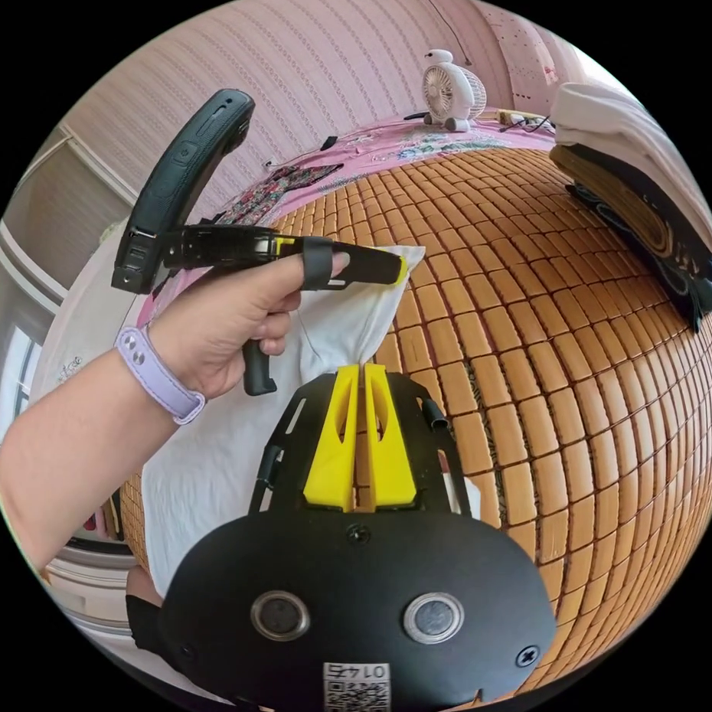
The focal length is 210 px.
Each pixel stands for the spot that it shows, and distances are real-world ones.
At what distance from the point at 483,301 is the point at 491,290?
0.044 ft

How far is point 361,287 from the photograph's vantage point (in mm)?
196

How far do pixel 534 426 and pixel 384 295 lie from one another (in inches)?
5.83

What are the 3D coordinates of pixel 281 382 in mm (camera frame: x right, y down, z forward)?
(-70, 24, 192)

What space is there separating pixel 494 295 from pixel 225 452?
287 mm

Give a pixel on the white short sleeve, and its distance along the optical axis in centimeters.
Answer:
[213,458], 19.0 centimeters

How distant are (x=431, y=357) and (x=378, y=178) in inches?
14.18

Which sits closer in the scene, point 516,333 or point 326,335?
point 516,333

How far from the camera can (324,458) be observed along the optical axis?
0.067 m

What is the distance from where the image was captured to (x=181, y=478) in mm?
200

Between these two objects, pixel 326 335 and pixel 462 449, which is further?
pixel 326 335

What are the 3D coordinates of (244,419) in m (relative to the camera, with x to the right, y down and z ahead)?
(-0.112, 0.062, 0.194)

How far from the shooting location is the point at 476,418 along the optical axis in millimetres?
114

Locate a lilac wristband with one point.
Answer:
(155, 374)

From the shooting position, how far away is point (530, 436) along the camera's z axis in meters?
0.095

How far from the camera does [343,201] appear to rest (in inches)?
12.08

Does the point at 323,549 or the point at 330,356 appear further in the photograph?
the point at 330,356

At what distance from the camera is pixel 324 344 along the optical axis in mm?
186

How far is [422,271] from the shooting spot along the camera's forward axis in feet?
0.585
